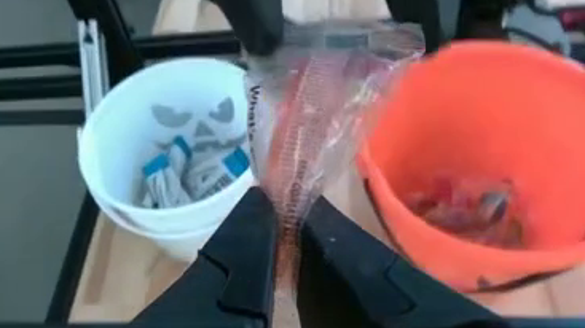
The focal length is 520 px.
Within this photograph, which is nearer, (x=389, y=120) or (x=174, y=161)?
(x=389, y=120)

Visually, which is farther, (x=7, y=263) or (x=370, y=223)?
(x=7, y=263)

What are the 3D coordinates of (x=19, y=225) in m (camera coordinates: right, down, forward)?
(-0.811, 0.184, 1.484)

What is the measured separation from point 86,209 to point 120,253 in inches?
2.52

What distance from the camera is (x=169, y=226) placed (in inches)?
13.74

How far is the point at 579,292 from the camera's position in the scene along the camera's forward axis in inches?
15.82

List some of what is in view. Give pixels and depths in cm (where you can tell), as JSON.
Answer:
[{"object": "clear crinkly candy wrapper", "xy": [314, 109]}, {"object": "round orange plastic bowl", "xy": [507, 158], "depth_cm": 41.4}]

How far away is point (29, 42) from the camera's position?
1.898 metres

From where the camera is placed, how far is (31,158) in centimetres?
164.3

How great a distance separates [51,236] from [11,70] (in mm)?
978

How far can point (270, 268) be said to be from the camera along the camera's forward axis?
0.241ft

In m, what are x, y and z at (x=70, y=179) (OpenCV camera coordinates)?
(-0.698, 0.048, 1.579)

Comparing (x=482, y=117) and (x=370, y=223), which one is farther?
(x=370, y=223)

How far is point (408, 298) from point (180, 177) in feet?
1.310

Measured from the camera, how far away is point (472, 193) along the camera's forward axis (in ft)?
1.348

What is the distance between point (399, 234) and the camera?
1.025ft

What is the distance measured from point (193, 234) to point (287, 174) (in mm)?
277

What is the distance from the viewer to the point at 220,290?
2.57 inches
